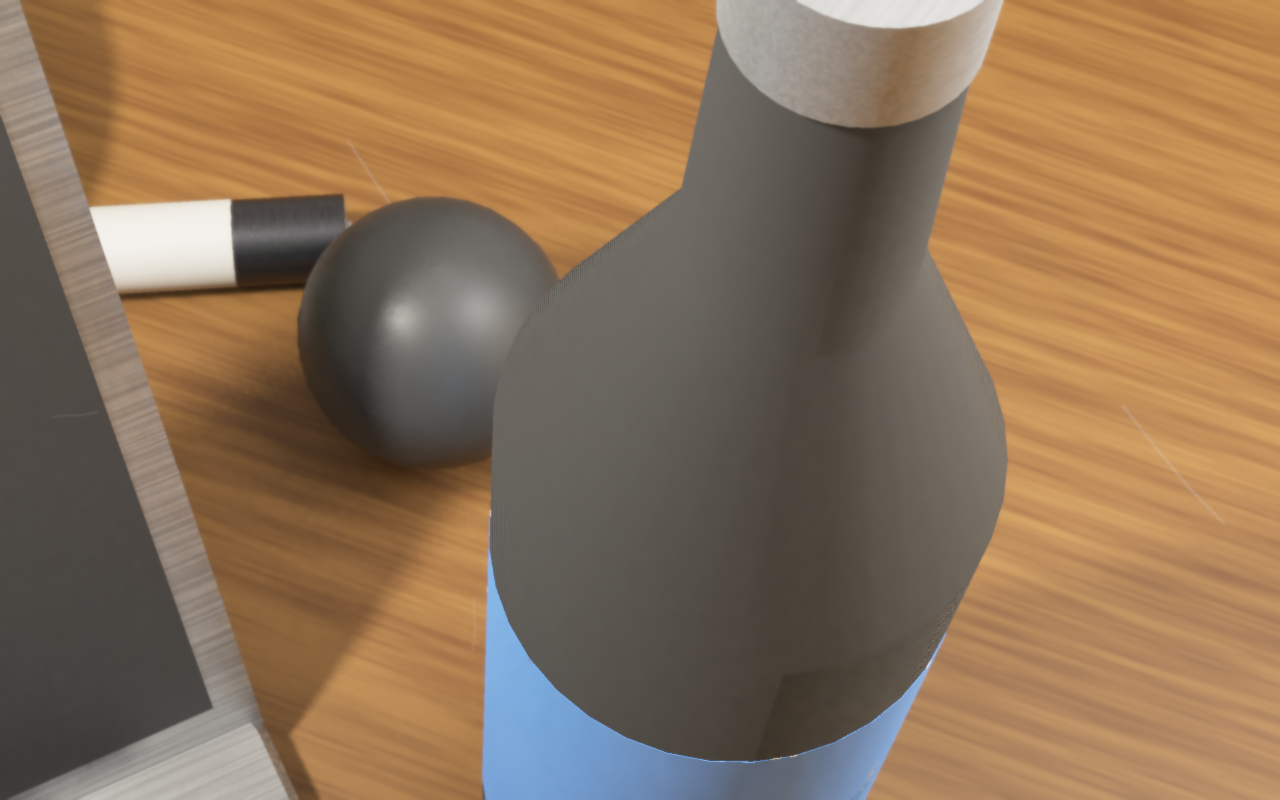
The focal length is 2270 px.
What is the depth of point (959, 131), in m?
0.591
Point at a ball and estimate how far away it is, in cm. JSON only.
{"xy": [418, 327], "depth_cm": 48.4}
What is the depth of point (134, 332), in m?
0.546
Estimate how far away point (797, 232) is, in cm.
25.9
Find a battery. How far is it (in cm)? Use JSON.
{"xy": [218, 241], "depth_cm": 53.6}
